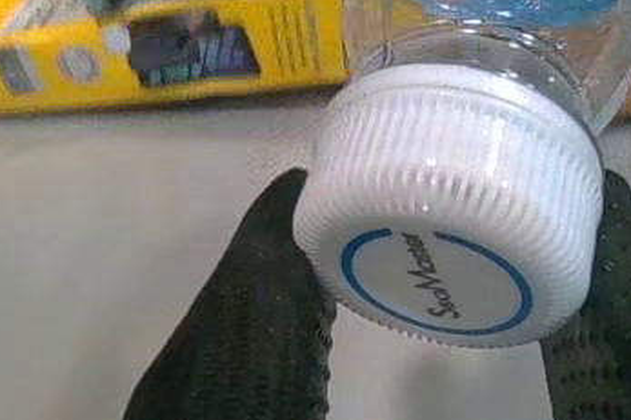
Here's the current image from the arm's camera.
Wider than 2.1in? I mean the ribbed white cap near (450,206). No
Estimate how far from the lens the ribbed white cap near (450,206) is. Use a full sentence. The range from the camera to the ribbed white cap near (450,206) is 6.3cm.
